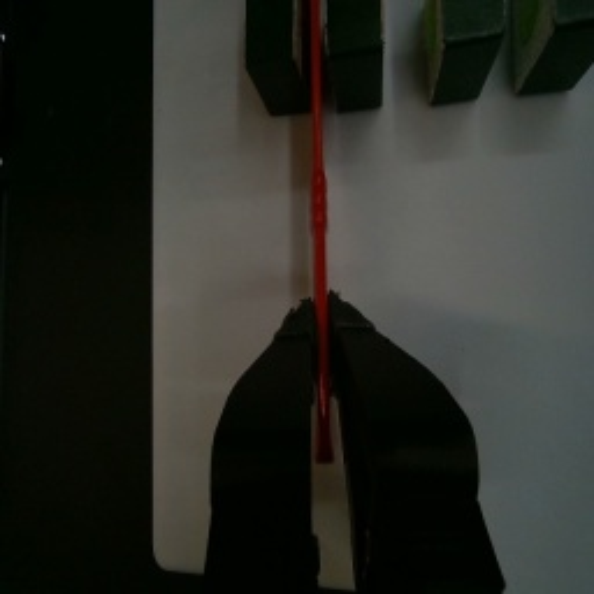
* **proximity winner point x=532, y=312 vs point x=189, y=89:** point x=532, y=312
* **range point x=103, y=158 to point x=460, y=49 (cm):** 19
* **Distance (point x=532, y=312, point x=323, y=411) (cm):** 10
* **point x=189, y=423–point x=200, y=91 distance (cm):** 13
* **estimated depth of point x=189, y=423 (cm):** 18
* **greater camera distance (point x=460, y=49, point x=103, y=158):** point x=103, y=158
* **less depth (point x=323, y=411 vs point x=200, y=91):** point x=323, y=411
